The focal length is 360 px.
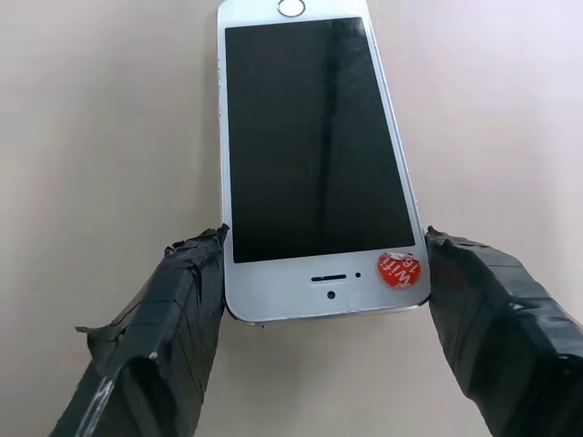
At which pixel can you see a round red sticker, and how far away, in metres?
(402, 269), 0.095 metres

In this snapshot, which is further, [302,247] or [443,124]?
[443,124]

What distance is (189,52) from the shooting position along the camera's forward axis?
143 mm

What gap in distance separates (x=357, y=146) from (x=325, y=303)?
0.05m

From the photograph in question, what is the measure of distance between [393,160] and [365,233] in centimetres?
2.5

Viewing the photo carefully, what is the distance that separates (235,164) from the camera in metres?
0.11

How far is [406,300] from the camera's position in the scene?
0.304ft

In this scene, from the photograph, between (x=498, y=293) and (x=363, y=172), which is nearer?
(x=498, y=293)

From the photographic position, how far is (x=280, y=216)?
4.03 inches

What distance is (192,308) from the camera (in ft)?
0.23

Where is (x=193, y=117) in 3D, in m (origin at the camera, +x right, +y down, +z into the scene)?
(-0.035, -0.037, 0.134)

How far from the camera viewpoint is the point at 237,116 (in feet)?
0.38

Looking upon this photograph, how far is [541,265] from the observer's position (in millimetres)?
113

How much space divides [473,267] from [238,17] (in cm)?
11.8

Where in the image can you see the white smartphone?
[314,155]

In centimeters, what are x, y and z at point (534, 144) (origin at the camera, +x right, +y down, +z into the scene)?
(8.9, -2.7, 12.8)

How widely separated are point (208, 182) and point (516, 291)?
3.78 inches

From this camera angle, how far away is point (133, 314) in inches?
2.42

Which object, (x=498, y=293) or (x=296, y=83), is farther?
(x=296, y=83)
